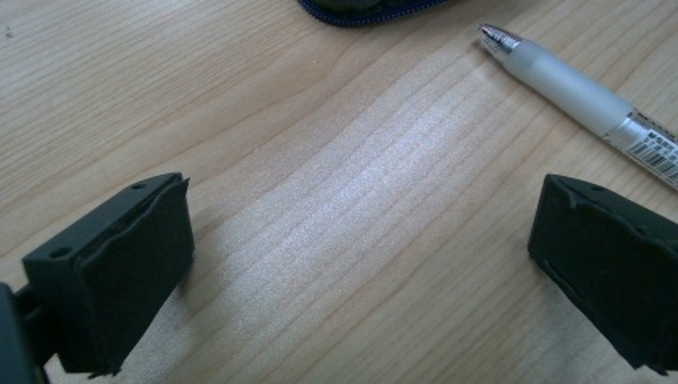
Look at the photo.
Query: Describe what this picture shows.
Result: A gripper with two dark jaws is held over a light wood-grain surface, with a pen at the upper right and part of a dark item with a blue zip-like edge at the top.
Query: Please report the distance between the lens and the spot at 184,234.
Result: 8.2 cm
Query: For this image, determine the depth of the pen near 578,88.
Result: 10.9 cm
Query: Can you tell if the spot at 123,159 is more than 7 cm away from the camera?
Result: yes
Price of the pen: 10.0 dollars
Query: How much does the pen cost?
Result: The pen costs 10.0 dollars.
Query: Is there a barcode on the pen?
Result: Yes, there is.
Query: Check the photo: how much farther is the spot at 470,228 than the spot at 606,309?
Result: 3.5 cm
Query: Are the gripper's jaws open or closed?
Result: The gripper's jaws are open.
